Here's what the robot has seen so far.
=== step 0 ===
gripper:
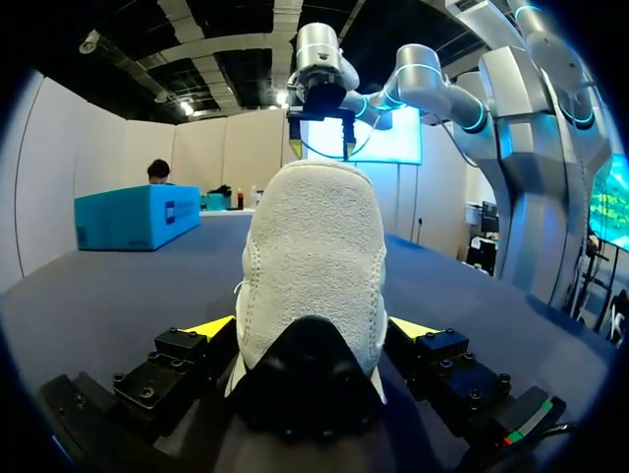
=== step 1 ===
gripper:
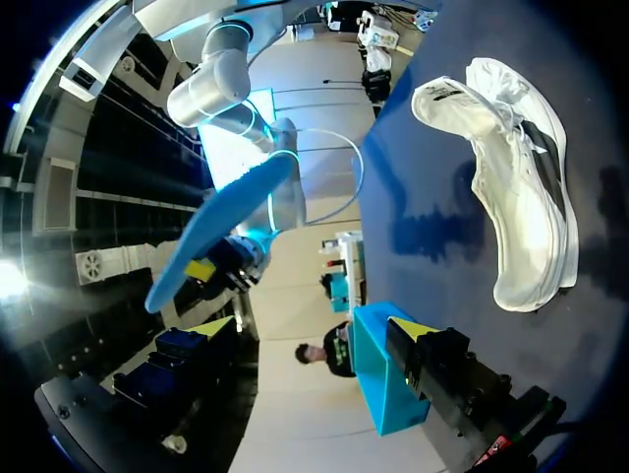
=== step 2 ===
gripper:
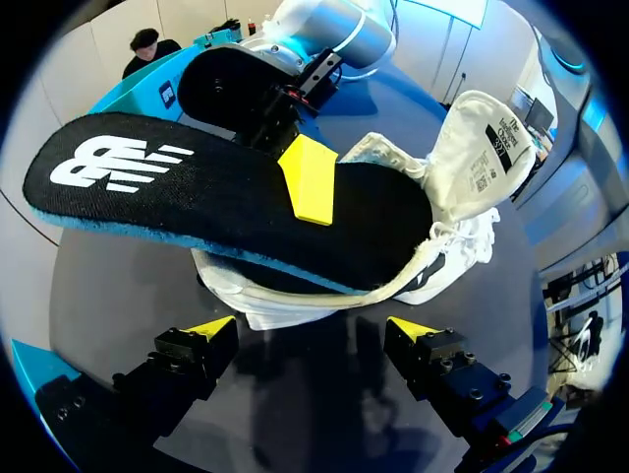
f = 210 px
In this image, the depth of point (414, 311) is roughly 0.6 feet.
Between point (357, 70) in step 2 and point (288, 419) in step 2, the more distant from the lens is point (357, 70) in step 2.
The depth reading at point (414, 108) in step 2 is 1.2 feet.
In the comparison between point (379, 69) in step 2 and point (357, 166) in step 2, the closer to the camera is point (357, 166) in step 2.
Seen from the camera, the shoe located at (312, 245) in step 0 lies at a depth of 0.2 feet.
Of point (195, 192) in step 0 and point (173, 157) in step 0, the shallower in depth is point (195, 192) in step 0.
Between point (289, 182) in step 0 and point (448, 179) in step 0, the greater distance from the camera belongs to point (448, 179) in step 0.
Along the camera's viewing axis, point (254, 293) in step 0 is 0.2 feet out.
